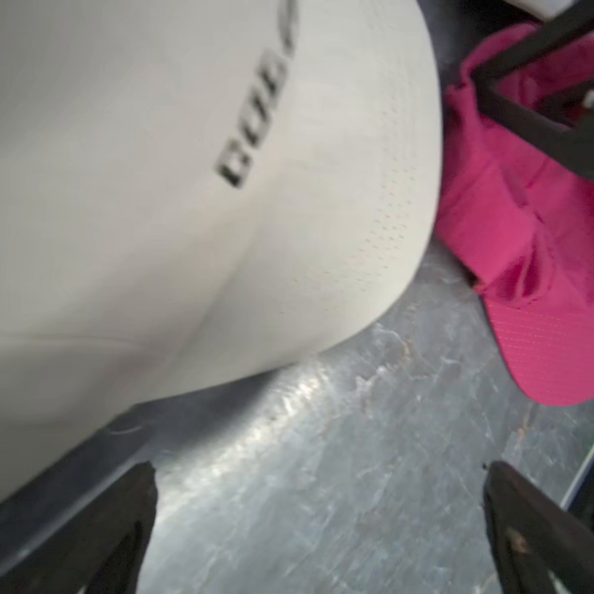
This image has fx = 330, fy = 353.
(1) Quick one: lateral offset from the jaws to the pink cap? Roughly is fine.
Solution: Should be 15 cm to the right.
(2) Which direction, up or down in its own view, must the hand go to point right at the pink cap?
Solution: Up in the wrist-cam view.
(3) Would the hand remain short of the pink cap following a 9 cm forward move along its axis? Write 1 for yes and 0 for no.
Solution: 1
